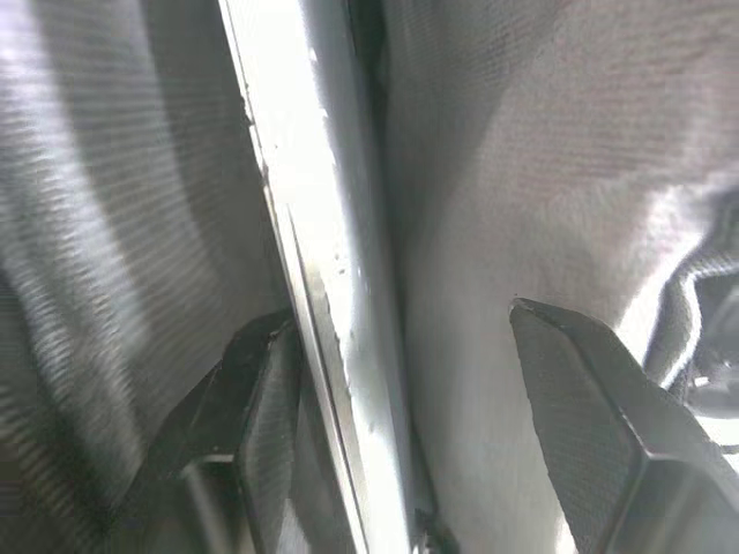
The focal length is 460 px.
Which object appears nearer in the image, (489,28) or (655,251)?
(655,251)

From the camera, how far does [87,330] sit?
73 millimetres

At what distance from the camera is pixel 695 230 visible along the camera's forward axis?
7.3cm

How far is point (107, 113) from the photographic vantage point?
0.073m

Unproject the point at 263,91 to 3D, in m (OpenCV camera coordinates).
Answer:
(-0.017, -0.030, 0.073)

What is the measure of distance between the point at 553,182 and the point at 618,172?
18 mm

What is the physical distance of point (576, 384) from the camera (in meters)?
0.074

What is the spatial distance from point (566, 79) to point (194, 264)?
0.263ft

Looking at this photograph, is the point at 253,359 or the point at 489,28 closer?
the point at 253,359

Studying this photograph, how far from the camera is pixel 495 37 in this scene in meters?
0.106

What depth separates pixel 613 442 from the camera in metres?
0.063

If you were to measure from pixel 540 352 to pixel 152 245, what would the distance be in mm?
76

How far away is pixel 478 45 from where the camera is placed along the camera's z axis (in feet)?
0.370

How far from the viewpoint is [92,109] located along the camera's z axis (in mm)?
71

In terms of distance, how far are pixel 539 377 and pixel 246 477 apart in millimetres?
59

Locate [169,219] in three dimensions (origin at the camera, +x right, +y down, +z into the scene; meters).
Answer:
(-0.037, -0.010, 0.083)

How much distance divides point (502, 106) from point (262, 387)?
83 millimetres

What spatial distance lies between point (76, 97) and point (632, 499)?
99 millimetres

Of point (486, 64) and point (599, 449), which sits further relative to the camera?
point (486, 64)

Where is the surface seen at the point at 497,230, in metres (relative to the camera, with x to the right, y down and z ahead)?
(0.032, -0.012, 0.116)

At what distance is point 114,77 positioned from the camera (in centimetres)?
7.3
